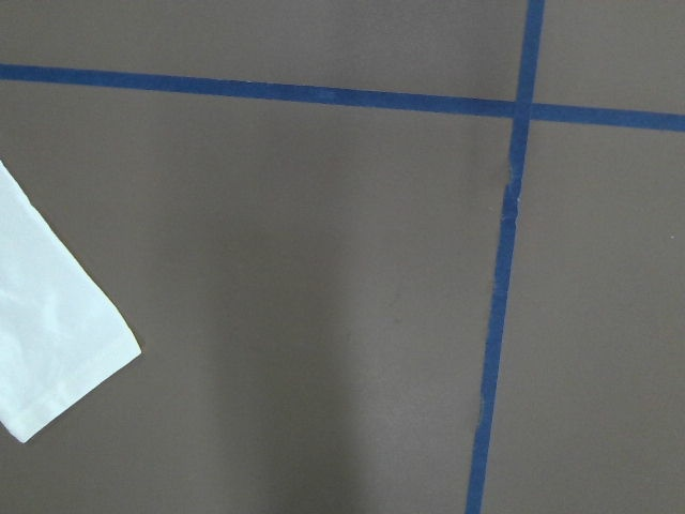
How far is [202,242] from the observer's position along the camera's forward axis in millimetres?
324

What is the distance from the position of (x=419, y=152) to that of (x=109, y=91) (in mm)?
202

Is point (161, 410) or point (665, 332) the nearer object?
point (665, 332)

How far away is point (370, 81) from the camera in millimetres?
307

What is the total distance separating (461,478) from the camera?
0.327 meters

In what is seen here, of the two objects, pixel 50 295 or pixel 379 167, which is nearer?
pixel 379 167

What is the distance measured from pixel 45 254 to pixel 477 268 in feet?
0.938

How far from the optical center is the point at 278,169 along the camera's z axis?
0.316m

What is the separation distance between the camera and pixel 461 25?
299mm

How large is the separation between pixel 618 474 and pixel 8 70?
0.477m

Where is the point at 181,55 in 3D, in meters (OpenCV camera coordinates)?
(-0.103, -0.127, 0.313)

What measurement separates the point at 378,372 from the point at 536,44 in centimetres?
22.5

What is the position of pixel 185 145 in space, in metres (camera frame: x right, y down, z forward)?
(-0.102, -0.071, 0.319)

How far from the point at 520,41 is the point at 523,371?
8.05 inches

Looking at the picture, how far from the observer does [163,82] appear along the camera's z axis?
1.036ft

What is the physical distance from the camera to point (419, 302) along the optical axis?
31.8 cm

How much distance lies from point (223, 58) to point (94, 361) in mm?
219

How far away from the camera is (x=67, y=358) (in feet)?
1.106

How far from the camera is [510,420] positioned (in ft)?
1.054

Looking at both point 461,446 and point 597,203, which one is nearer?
point 597,203

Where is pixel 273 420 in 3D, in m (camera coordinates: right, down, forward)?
(-0.047, 0.111, 0.332)
